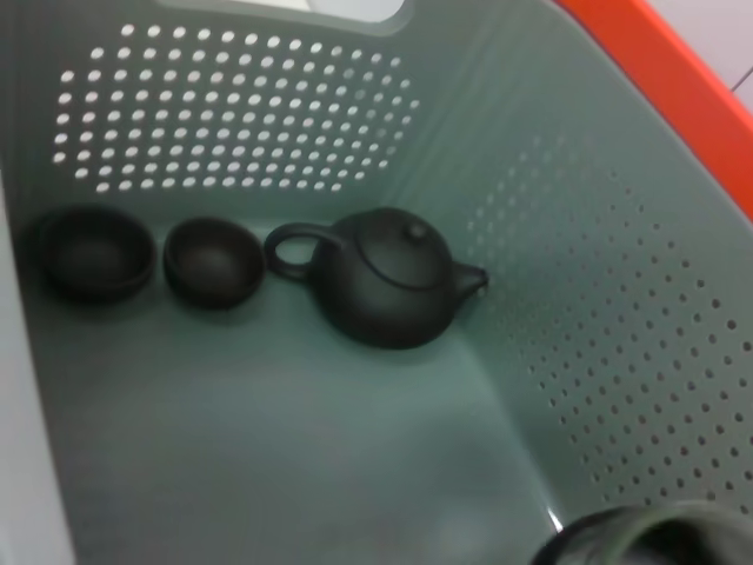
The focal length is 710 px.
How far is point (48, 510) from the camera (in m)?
0.123
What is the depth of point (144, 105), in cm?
30.3
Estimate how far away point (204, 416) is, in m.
0.314
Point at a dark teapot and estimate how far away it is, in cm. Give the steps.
Pixel: (385, 281)
Edges: (328, 317), (414, 216)
Apparent size = √((414 − 328)² + (317 − 216)²) = 133 px
True size ≈ 6.9 cm
Depth = focal length × true size ÷ apparent size = 710 × 6.9 ÷ 133 = 36.8 cm
